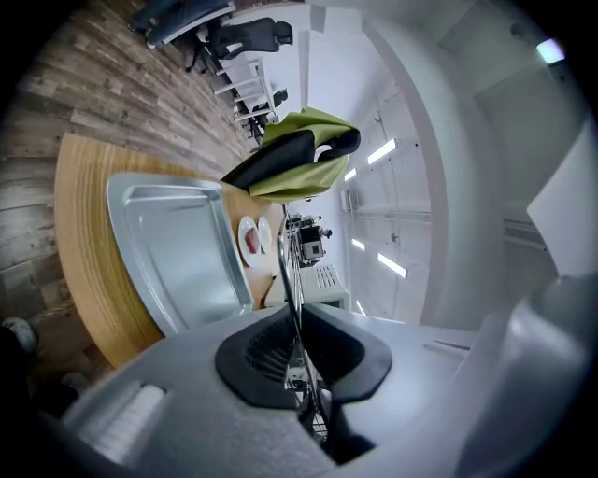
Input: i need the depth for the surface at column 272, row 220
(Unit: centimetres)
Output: 76 centimetres
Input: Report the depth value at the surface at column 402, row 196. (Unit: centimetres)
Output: 284 centimetres
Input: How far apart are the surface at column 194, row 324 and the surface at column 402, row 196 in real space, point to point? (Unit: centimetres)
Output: 394 centimetres
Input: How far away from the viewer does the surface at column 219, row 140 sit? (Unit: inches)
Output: 60 inches
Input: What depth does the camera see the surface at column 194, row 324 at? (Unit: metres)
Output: 0.16 metres
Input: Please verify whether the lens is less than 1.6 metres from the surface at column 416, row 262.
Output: No
